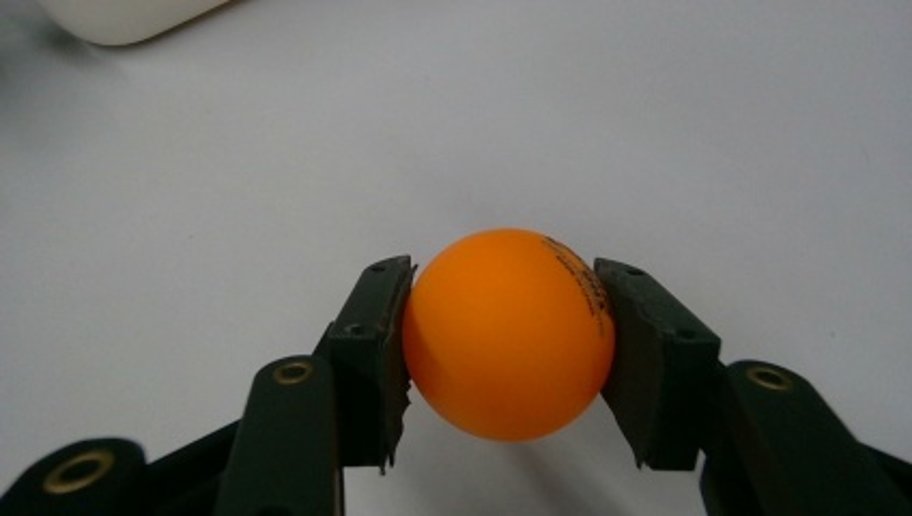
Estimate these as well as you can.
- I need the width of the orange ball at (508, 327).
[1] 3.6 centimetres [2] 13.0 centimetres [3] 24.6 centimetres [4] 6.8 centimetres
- [1] 3.6 centimetres
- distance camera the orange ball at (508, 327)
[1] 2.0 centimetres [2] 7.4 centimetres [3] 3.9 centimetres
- [2] 7.4 centimetres
